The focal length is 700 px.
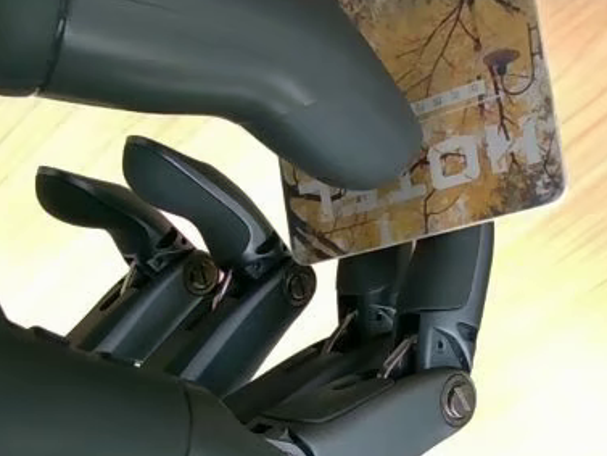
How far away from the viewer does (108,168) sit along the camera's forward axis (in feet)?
0.807

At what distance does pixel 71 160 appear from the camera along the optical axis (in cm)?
24.4

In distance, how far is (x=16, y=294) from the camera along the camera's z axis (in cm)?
28.2

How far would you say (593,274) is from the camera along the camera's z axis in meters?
0.277

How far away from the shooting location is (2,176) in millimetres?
249

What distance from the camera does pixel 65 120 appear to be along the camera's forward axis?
235 mm

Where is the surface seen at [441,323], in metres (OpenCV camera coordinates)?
(0.029, 0.020, 0.140)

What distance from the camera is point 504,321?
291mm

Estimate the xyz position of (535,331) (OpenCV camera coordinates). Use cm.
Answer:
(10.3, 4.6, 29.5)

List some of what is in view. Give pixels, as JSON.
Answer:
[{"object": "card", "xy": [417, 33]}]

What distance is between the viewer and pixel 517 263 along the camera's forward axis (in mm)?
271

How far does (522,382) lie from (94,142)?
212mm
